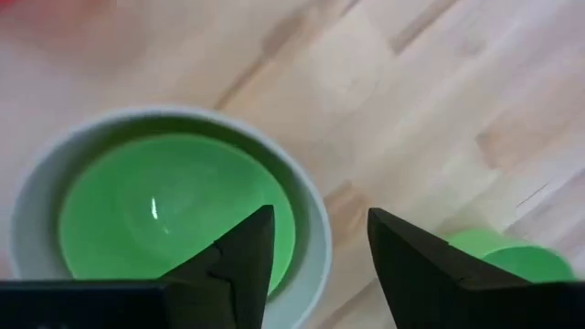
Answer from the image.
| the point at (170, 237) z-depth | 20.7 cm |
| measured depth of the green bowl seen at (175, 206) | 20.2 cm |
| depth reading for the point at (135, 78) | 18.6 cm |
| depth at the point at (318, 53) | 19.5 cm |
| measured depth of the point at (537, 136) | 23.3 cm |
| distance between the point at (537, 136) and the green bowl seen at (175, 206) | 28.2 cm |
| nearest pick (the point at (532, 32), the point at (64, 259)) | the point at (64, 259) |
| the point at (366, 15) z distance from camera | 19.2 cm |
